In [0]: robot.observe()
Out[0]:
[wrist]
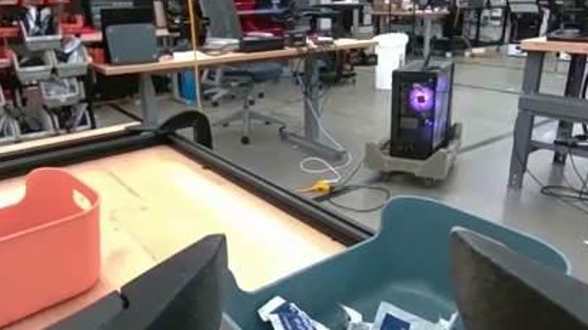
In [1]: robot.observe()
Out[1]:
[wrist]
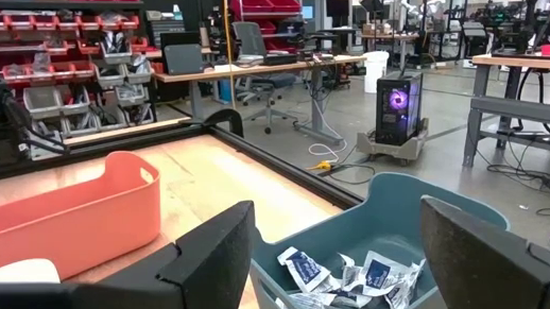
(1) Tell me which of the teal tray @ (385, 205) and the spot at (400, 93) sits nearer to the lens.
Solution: The teal tray @ (385, 205).
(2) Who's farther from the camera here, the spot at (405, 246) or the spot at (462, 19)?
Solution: The spot at (462, 19).
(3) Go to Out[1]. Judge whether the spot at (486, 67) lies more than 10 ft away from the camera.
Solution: No.
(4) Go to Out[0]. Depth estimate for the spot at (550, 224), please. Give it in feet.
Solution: 7.5 ft.
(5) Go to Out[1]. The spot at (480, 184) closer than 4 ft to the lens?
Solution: No.
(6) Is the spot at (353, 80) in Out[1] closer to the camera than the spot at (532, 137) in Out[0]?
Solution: No.
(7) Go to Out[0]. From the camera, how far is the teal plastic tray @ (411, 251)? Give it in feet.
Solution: 1.2 ft.
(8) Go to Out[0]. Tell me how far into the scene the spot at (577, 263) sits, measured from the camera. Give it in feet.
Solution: 6.4 ft.
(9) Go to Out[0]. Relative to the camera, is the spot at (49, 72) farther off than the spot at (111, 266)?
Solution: Yes.
